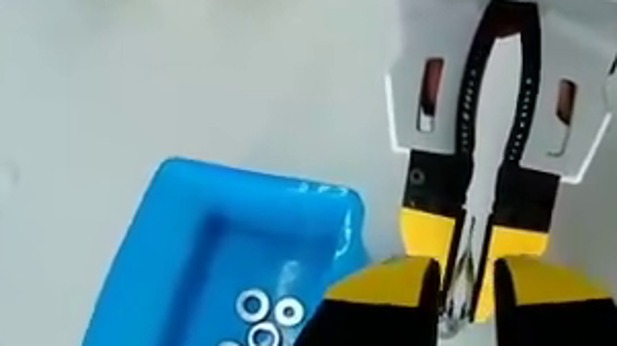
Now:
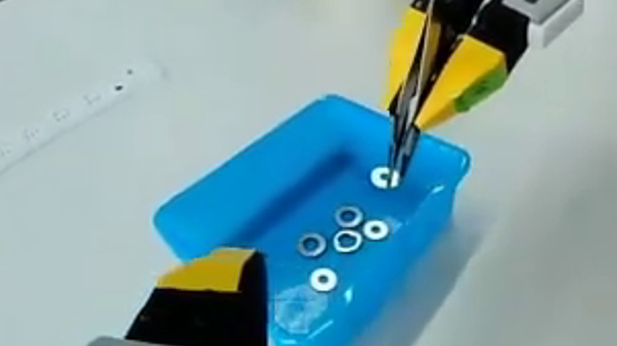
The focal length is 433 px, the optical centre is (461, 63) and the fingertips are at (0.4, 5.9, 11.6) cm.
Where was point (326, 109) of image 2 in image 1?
[176, 174]
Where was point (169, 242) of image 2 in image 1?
out of view
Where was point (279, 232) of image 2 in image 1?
out of view
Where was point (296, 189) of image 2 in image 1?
[184, 286]
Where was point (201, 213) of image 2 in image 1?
out of view
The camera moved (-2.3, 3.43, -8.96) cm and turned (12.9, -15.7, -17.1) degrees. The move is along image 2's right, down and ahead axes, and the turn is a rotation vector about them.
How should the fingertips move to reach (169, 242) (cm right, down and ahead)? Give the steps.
Match in image 1: out of view, so can't triangulate
Estimated depth ~ 17.0 cm
Right of the camera ~ -15.0 cm
Down from the camera ~ 9.2 cm
Offset = (right, down, depth) - fingertips = (-15.0, 9.2, 17.0) - (0.4, 5.9, 11.6) = (-15.4, 3.3, 5.4) cm
If I closed now, would that point be between the fingertips? no
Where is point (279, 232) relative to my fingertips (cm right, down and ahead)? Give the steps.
Match in image 1: out of view, so can't triangulate
Estimated depth ~ 25.0 cm
Right of the camera ~ -11.9 cm
Down from the camera ~ 11.1 cm
Offset = (right, down, depth) - fingertips = (-11.9, 11.1, 25.0) - (0.4, 5.9, 11.6) = (-12.3, 5.2, 13.4) cm
If I closed now, would that point be between the fingertips? no
